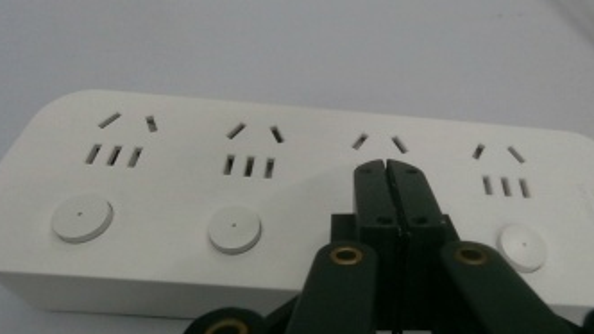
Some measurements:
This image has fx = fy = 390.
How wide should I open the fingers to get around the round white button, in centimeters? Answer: approximately 1.5 centimetres
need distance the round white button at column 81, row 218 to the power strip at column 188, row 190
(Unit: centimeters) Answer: approximately 2.8 centimetres
